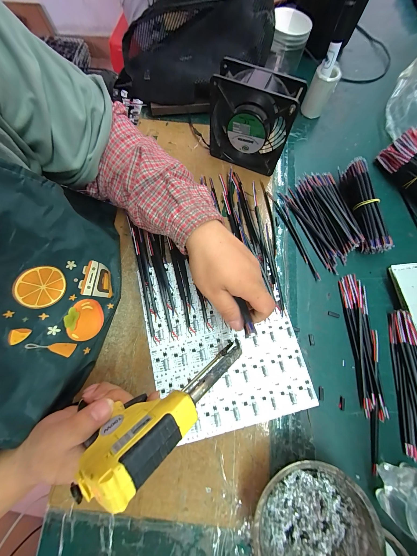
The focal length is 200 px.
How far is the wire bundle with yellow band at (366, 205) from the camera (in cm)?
31.7
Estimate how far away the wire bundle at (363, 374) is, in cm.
27.5
